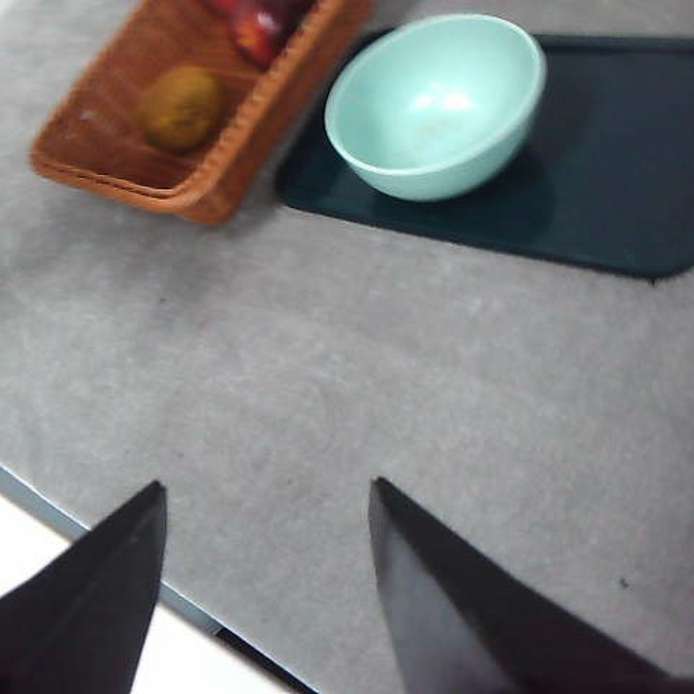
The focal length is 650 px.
**How wide must the gripper open to fit around the bowl, in m? Reply in plain English.**
That'd be about 0.119 metres.

**how wide would u say the brown fruit is
Answer in m. Reply in plain English.**
0.069 metres

**For this photo, is the plate or the bowl closer to the camera? Reply in plain English.**
Going with the plate.

